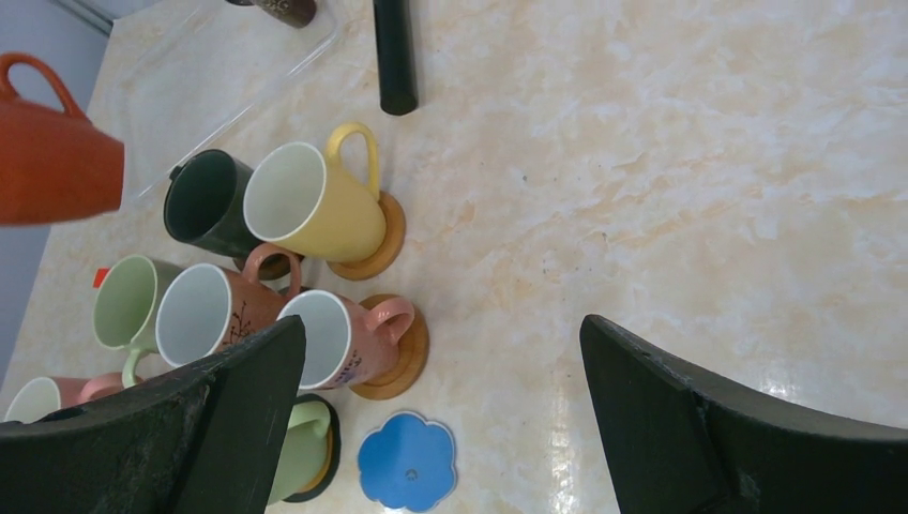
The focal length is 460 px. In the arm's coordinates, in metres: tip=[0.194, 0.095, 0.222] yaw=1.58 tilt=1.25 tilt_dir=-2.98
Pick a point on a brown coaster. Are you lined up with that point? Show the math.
Brown coaster: at (386, 386)
Spot straight below the gripper: (567, 381)
Offset right in the image: about -0.147 m
Offset up in the image: about 0.000 m
Image right, in the arm's axes = (cos(yaw), sin(yaw)) = (cos(1.58), sin(1.58)) = (-0.009, 1.000)
Image up, in the arm's axes = (-sin(yaw), cos(yaw)) = (-1.000, -0.009)
Move = offset right * image right + offset up * image up = -0.147 * (-0.009, 1.000) + 0.000 * (-1.000, -0.009) = (0.001, -0.147) m
New position = tip + move = (0.194, 0.095) + (0.001, -0.147) = (0.195, -0.052) m
Distance to move = sqrt(0.001^2 + (-0.147)^2) = 0.147 m
Lined up (within 0.02 m)? 0.147 >= 0.02, so no
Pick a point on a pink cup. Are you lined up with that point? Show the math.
Pink cup: at (354, 332)
Spot straight below the gripper: (567, 381)
Offset right in the image: about -0.122 m
Offset up in the image: about 0.028 m
Image right, in the arm's axes = (cos(yaw), sin(yaw)) = (cos(1.58), sin(1.58)) = (-0.009, 1.000)
Image up, in the arm's axes = (-sin(yaw), cos(yaw)) = (-1.000, -0.009)
Move = offset right * image right + offset up * image up = -0.122 * (-0.009, 1.000) + 0.028 * (-1.000, -0.009) = (-0.027, -0.122) m
New position = tip + move = (0.194, 0.095) + (-0.027, -0.122) = (0.167, -0.027) m
Distance to move = sqrt((-0.027)^2 + (-0.122)^2) = 0.125 m
Lined up (within 0.02 m)? 0.125 >= 0.02, so no
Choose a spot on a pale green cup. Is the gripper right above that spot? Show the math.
Pale green cup: at (140, 277)
Spot straight below the gripper: (567, 381)
Offset right in the image: about -0.387 m
Offset up in the image: about 0.105 m
Image right, in the arm's axes = (cos(yaw), sin(yaw)) = (cos(1.58), sin(1.58)) = (-0.009, 1.000)
Image up, in the arm's axes = (-sin(yaw), cos(yaw)) = (-1.000, -0.009)
Move = offset right * image right + offset up * image up = -0.387 * (-0.009, 1.000) + 0.105 * (-1.000, -0.009) = (-0.102, -0.388) m
New position = tip + move = (0.194, 0.095) + (-0.102, -0.388) = (0.092, -0.293) m
Distance to move = sqrt((-0.102)^2 + (-0.388)^2) = 0.401 m
Lined up (within 0.02 m)? 0.401 >= 0.02, so no
